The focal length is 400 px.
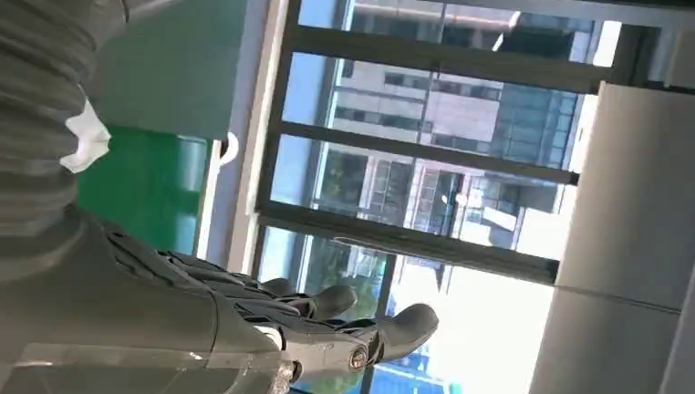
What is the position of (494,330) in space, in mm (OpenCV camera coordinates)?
(1050, 955, 2810)

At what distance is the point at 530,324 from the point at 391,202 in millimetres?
1285

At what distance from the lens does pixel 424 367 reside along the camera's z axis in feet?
9.667

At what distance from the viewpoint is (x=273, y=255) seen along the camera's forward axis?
309.4 cm

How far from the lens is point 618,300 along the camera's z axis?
2.448 metres

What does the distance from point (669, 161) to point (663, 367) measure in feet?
4.099

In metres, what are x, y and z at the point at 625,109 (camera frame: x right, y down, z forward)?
(1.704, -0.535, 2.426)

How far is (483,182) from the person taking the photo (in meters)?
2.786

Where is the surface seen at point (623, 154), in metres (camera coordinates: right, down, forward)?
(1.697, -0.261, 2.431)

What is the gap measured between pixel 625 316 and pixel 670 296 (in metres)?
0.276

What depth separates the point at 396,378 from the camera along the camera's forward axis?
9.829 ft

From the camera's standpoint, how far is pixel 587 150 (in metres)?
2.475

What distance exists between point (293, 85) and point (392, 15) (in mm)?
872

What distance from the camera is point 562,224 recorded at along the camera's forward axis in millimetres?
2680

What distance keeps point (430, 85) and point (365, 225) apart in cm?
111.8

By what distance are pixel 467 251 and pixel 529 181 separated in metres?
0.638

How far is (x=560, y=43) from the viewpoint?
2612 millimetres

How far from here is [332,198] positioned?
9.818ft
